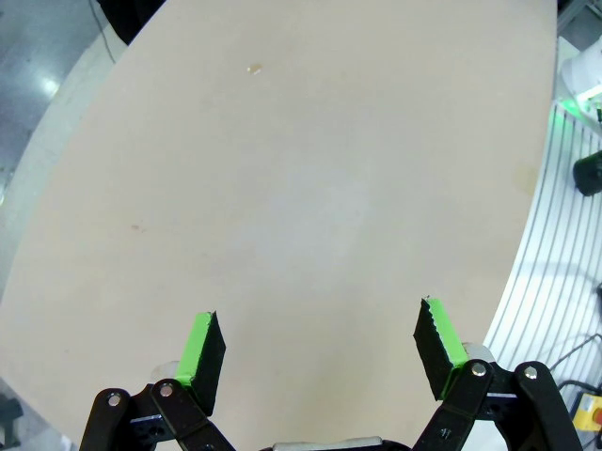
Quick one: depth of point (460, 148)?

389 millimetres

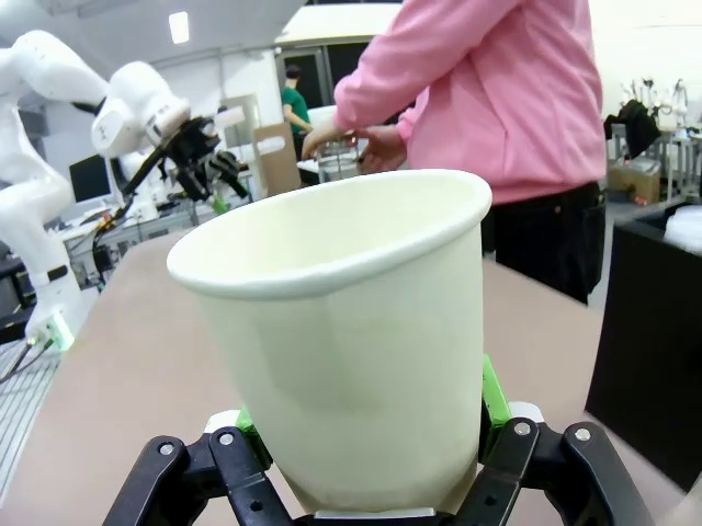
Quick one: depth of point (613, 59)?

4852 millimetres

